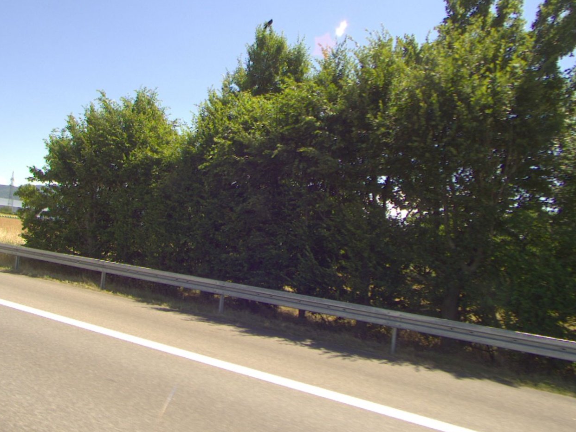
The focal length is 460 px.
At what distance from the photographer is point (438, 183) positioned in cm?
1051

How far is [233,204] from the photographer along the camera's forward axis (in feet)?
42.5

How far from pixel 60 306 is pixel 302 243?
20.0 feet

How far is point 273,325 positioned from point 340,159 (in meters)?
4.27

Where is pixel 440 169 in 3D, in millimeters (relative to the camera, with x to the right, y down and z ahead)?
(3233, -940, 10473)

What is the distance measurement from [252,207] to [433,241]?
4751 mm

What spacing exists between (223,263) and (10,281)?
18.7 feet

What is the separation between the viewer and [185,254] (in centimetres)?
1348

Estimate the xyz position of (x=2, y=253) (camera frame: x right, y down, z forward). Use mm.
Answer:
(-9456, 1145, 14085)

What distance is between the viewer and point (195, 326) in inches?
334

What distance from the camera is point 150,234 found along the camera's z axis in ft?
46.8

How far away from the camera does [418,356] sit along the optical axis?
9713mm

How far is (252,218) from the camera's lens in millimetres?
12681

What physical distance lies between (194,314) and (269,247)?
3.02 metres

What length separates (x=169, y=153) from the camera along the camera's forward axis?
15.4 m

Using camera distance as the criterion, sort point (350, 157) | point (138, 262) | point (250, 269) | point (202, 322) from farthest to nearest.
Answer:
1. point (138, 262)
2. point (250, 269)
3. point (350, 157)
4. point (202, 322)

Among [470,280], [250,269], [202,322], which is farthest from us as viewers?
[250,269]

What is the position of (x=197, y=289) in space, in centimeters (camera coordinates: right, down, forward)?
(-219, 172, 1089)

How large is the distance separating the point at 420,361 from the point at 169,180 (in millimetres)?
9178

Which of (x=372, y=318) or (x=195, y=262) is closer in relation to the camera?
(x=372, y=318)

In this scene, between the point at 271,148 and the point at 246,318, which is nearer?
the point at 246,318

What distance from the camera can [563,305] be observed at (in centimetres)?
950
